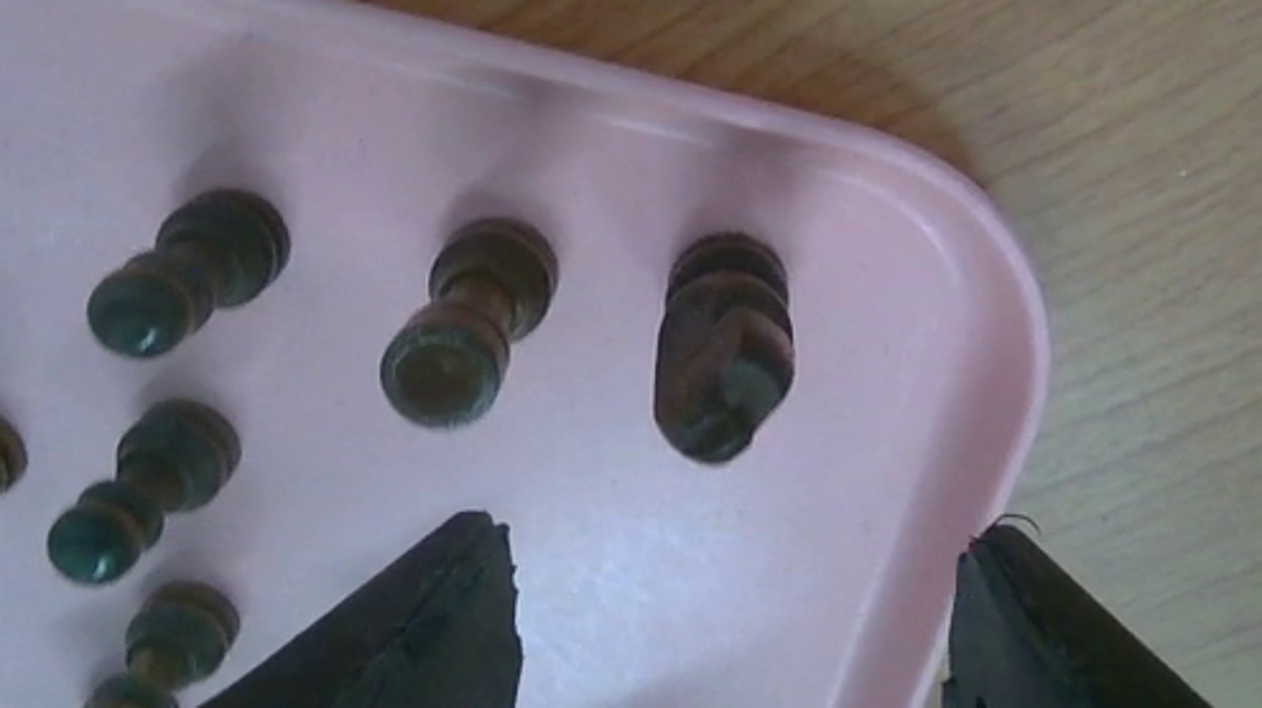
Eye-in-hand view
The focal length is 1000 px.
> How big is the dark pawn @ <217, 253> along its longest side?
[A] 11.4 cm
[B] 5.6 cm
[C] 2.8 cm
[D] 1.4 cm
[C] 2.8 cm
